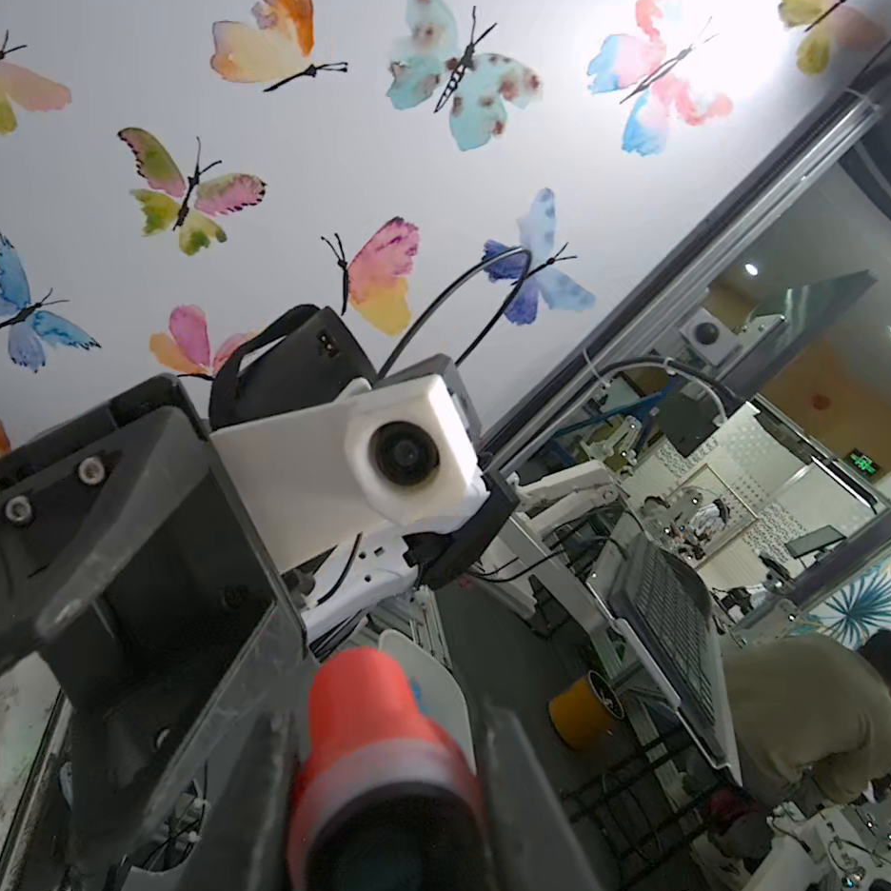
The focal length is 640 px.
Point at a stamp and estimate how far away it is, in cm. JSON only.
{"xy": [384, 767], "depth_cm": 7.7}
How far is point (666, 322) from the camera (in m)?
0.72
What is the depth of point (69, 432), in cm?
18.7
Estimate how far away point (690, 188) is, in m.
0.69
